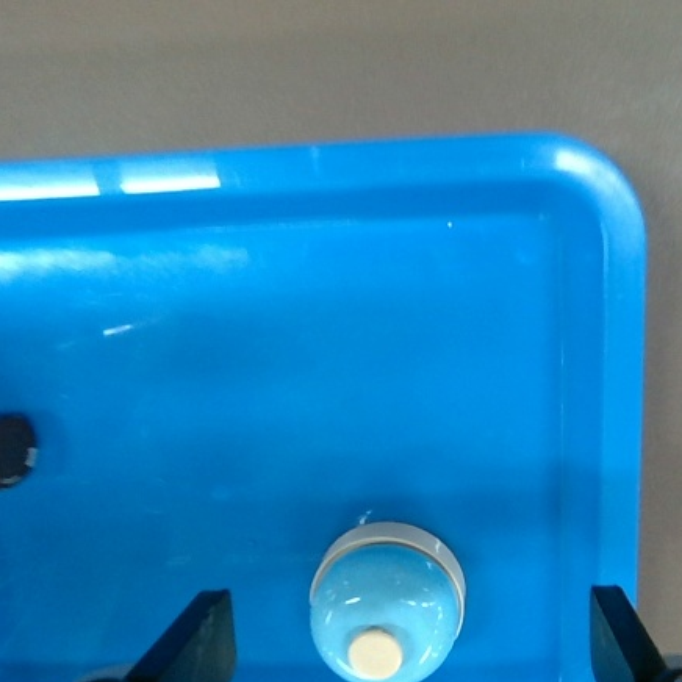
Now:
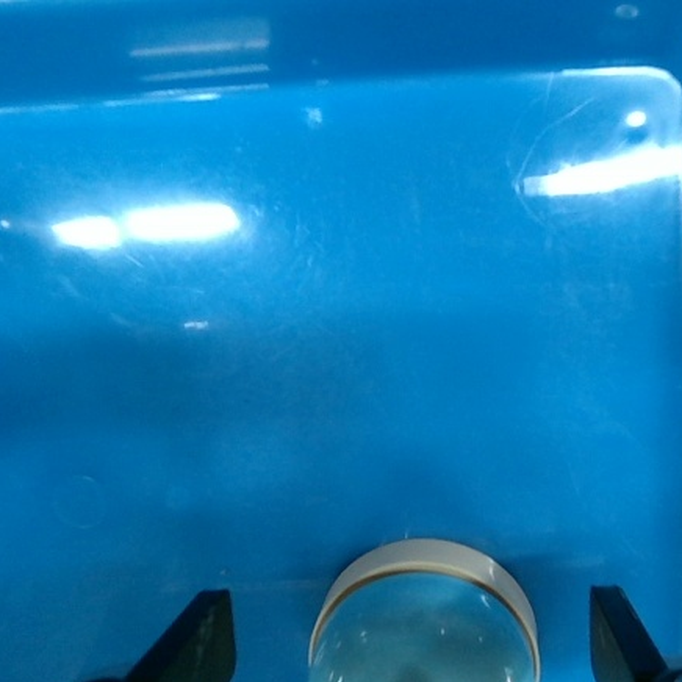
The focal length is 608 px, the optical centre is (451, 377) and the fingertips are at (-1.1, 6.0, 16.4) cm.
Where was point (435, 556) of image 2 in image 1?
[396, 533]
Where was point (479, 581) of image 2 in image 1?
[424, 550]
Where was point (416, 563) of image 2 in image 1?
[383, 538]
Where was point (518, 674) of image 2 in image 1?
[448, 614]
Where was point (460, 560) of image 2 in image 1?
[412, 537]
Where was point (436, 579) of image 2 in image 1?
[395, 549]
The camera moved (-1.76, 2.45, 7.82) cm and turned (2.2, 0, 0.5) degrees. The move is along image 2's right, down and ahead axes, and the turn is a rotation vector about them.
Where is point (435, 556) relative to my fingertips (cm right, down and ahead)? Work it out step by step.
Same point in image 1: (396, 533)
Lens distortion: small
With the camera's turn undone = (396, 533) rotated by (-2.2, 0, -0.5) degrees = (397, 559)
Shift in x = 397 − 435 = -38 px
Pixels from centre = 397 − 451 = -54 px
Depth = (focal length × move right − pixels from centre × move ahead) / shift = (608 × (-1.76) − (-54) × 7.82) / (-38) = (-1070.08 − (-422.28)) / (-38) = -647.8 / (-38) = 17.0 cm
Right of the camera = (x − centre x) × depth / focal length = (435 − 451) × 17.0 / 608 = -0.4 cm
Down from the camera = (y − centre y) × depth / focal length = (556 − 377) × 17.0 / 608 = 5.0 cm
From the fingertips = (right, down, depth) − fingertips = (-0.4, 5.0, 17.0) − (-1.1, 6.0, 16.4) = (0.7, -1.0, 0.6) cm
Is that point where the fingertips would close? maybe
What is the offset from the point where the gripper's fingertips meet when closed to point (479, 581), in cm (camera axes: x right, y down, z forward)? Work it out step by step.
Same point in image 1: (424, 550)
Lens distortion: small
With the camera's turn undone = (424, 550) rotated by (-2.2, 0, -0.5) degrees = (425, 576)
Shift in x = 425 − 479 = -54 px
Pixels from centre = 425 − 451 = -26 px
Depth = (focal length × move right − pixels from centre × move ahead) / shift = (608 × (-1.76) − (-26) × 7.82) / (-54) = (-1070.08 − (-203.32)) / (-54) = -866.76 / (-54) = 16.1 cm
Right of the camera = (x − centre x) × depth / focal length = (479 − 451) × 16.1 / 608 = 0.7 cm
Down from the camera = (y − centre y) × depth / focal length = (581 − 377) × 16.1 / 608 = 5.4 cm
From the fingertips = (right, down, depth) − fingertips = (0.7, 5.4, 16.1) − (-1.1, 6.0, 16.4) = (1.8, -0.6, -0.3) cm
Is that point where the fingertips would close? yes
